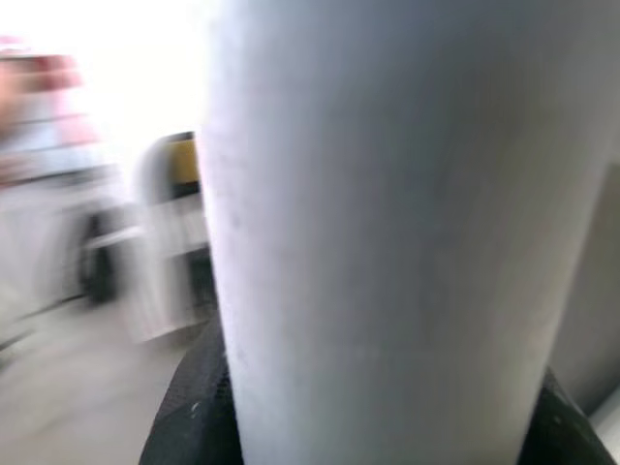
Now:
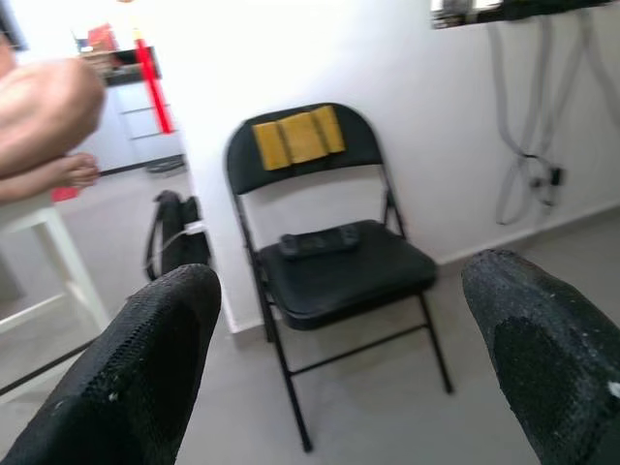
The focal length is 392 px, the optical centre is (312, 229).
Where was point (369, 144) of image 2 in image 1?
hidden
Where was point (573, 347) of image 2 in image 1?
on the gripper
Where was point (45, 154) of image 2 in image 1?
out of view
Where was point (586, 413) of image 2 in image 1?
on the gripper
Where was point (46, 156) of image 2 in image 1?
out of view
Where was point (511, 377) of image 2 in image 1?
on the gripper
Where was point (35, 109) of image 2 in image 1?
out of view
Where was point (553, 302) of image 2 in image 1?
on the gripper
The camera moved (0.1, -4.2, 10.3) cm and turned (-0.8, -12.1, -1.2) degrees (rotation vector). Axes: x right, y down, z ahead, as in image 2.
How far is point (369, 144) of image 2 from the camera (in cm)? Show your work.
In image 1: hidden, so can't triangulate
Depth by eye ≈ 103.6 cm
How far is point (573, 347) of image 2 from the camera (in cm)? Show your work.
In image 1: it moves with the camera, so can't triangulate
Depth by eye ≈ 6.4 cm
